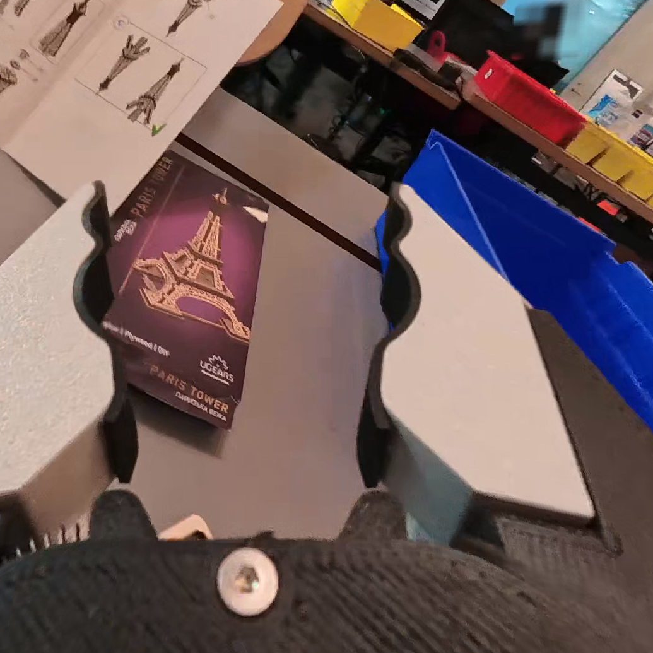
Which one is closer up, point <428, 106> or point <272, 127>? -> Point <272, 127>.
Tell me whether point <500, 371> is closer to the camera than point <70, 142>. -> Yep.
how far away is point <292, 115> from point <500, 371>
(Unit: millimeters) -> 2346 mm.
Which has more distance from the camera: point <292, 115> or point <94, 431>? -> Point <292, 115>.
